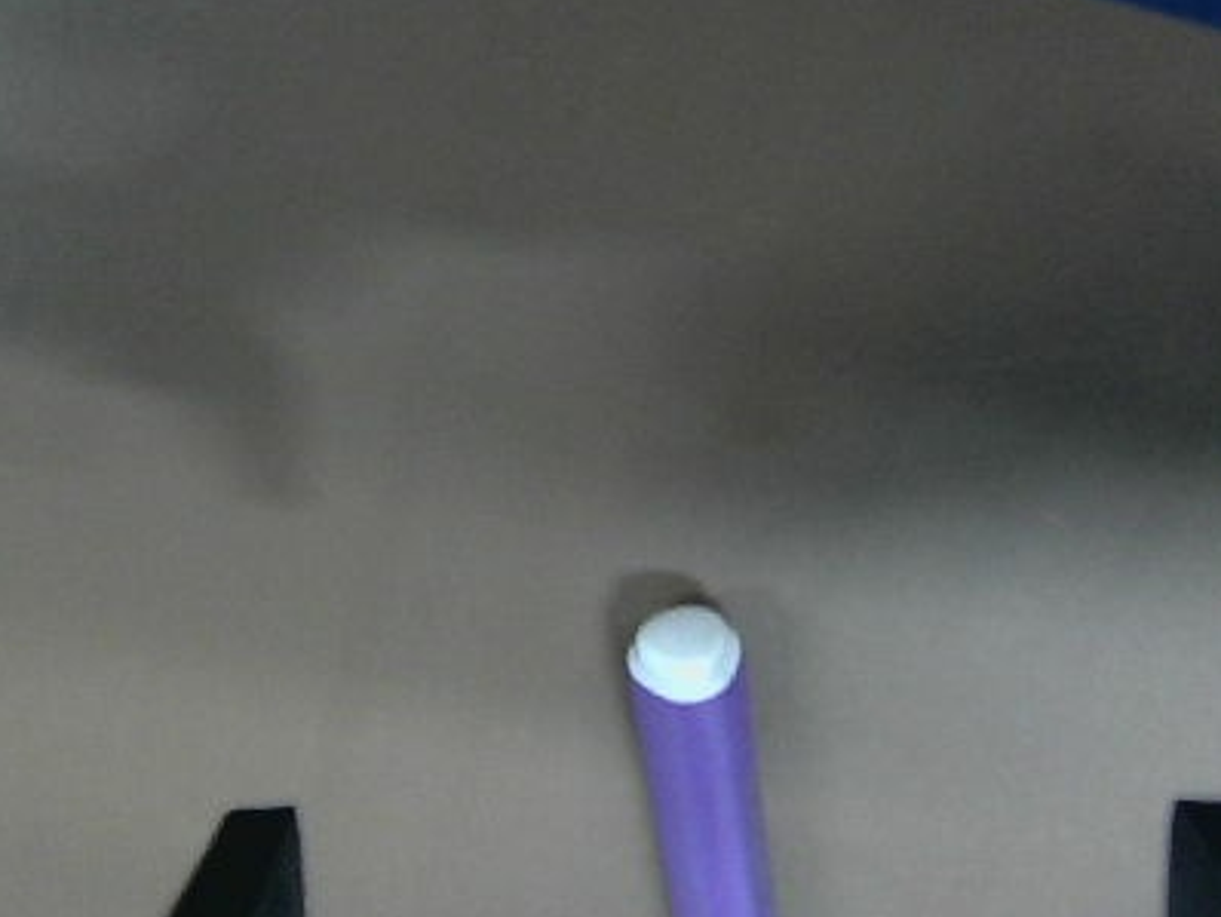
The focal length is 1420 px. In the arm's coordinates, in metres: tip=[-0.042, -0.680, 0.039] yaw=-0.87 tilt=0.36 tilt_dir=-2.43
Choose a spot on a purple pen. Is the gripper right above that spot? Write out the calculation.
Purple pen: pixel (688, 682)
Where the gripper would land: (722, 639)
Offset right in the picture: about -0.005 m
Offset up in the picture: about -0.004 m
Picture right, in the arm's axes = (cos(yaw), sin(yaw)) = (cos(-0.87), sin(-0.87)) = (0.645, -0.764)
Picture up, in the arm's axes = (-sin(yaw), cos(yaw)) = (0.764, 0.645)
Move = offset right * picture right + offset up * picture up = -0.005 * (0.645, -0.764) + (-0.004) * (0.764, 0.645) = (-0.006, 0.001) m
Goal = tip + move = (-0.042, -0.680) + (-0.006, 0.001) = (-0.048, -0.679) m
Distance to move = sqrt((-0.006)^2 + 0.001^2) = 0.006 m
Lined up (within 0.02 m)? 0.006 < 0.02, so yes
